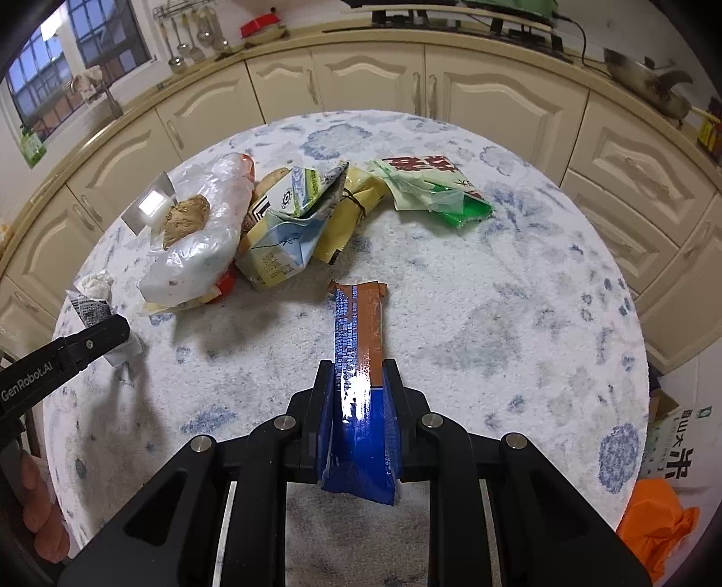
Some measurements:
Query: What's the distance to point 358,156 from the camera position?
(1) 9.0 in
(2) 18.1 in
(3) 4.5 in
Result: (1)
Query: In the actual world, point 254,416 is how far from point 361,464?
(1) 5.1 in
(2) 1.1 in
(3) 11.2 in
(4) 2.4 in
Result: (4)
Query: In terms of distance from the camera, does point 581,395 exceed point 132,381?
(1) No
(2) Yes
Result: (1)
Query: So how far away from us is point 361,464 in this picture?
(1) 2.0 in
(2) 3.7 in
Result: (2)
